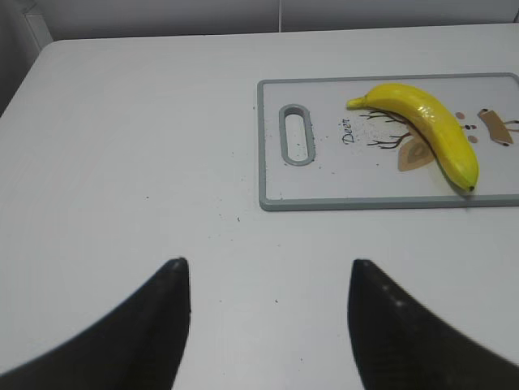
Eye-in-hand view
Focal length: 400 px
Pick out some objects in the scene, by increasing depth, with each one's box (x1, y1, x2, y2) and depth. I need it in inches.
yellow banana: [346, 84, 478, 191]; 17.4 in
gray cutting board: [258, 73, 519, 210]; 17.8 in

